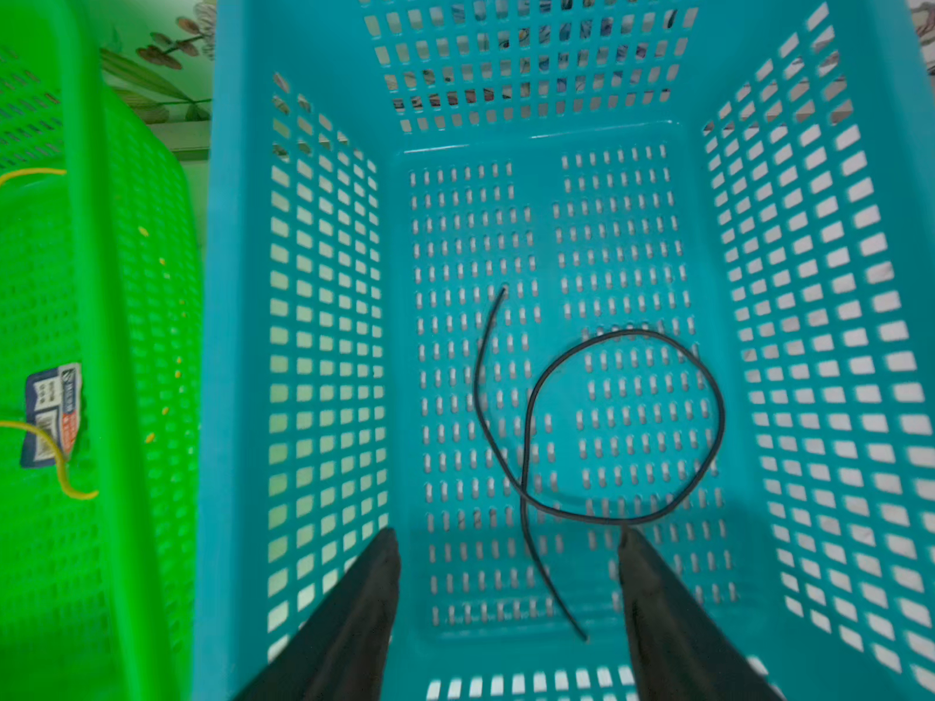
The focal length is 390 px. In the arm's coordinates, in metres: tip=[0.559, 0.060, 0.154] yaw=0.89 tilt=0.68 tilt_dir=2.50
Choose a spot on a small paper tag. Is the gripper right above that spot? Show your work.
Small paper tag: pixel (54, 385)
Where the gripper would land: (516, 486)
Gap right in the image ≈ -0.279 m
Gap up in the image ≈ 0.049 m
Image right, in the arm's axes = (cos(yaw), sin(yaw)) = (cos(0.89), sin(0.89)) = (0.629, 0.777)
Image up, in the arm's axes = (-sin(yaw), cos(yaw)) = (-0.777, 0.629)
Move = gap right · image right + gap up · image up = -0.279 · (0.629, 0.777) + 0.049 · (-0.777, 0.629) = (-0.214, -0.186) m
Goal = tip + move = (0.559, 0.060) + (-0.214, -0.186) = (0.345, -0.126) m
Distance to move = √((-0.214)² + (-0.186)²) = 0.284 m
Lined up (within 0.02 m)? 0.284 ≥ 0.02, so no
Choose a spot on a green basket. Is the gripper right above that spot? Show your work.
Green basket: pixel (82, 288)
Where the gripper would land: (516, 486)
Gap right in the image ≈ -0.163 m
Gap up in the image ≈ 0.075 m
Image right, in the arm's axes = (cos(yaw), sin(yaw)) = (cos(0.89), sin(0.89)) = (0.629, 0.777)
Image up, in the arm's axes = (-sin(yaw), cos(yaw)) = (-0.777, 0.629)
Move = gap right · image right + gap up · image up = -0.163 · (0.629, 0.777) + 0.075 · (-0.777, 0.629) = (-0.161, -0.079) m
Goal = tip + move = (0.559, 0.060) + (-0.161, -0.079) = (0.398, -0.019) m
Distance to move = √((-0.161)² + (-0.079)²) = 0.179 m
Lined up (within 0.02 m)? 0.179 ≥ 0.02, so no
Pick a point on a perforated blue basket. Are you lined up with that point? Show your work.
Perforated blue basket: pixel (685, 166)
Where the gripper would land: (516, 486)
Gap right in the image ≈ 0.104 m
Gap up in the image ≈ 0.178 m
Image right, in the arm's axes = (cos(yaw), sin(yaw)) = (cos(0.89), sin(0.89)) = (0.629, 0.777)
Image up, in the arm's axes = (-sin(yaw), cos(yaw)) = (-0.777, 0.629)
Move = gap right · image right + gap up · image up = 0.104 · (0.629, 0.777) + 0.178 · (-0.777, 0.629) = (-0.073, 0.193) m
Goal = tip + move = (0.559, 0.060) + (-0.073, 0.193) = (0.486, 0.253) m
Distance to move = √((-0.073)² + 0.193²) = 0.206 m
Lined up (within 0.02 m)? 0.206 ≥ 0.02, so no
